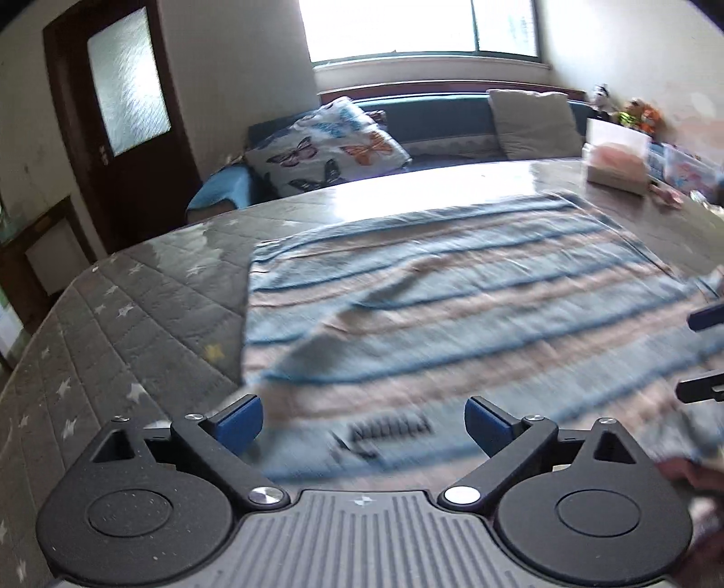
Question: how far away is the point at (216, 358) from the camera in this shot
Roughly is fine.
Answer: 24 cm

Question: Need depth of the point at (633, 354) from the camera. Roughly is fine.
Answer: 18 cm

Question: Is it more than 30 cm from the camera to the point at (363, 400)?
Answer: nope

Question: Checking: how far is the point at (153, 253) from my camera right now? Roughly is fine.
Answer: 44 cm

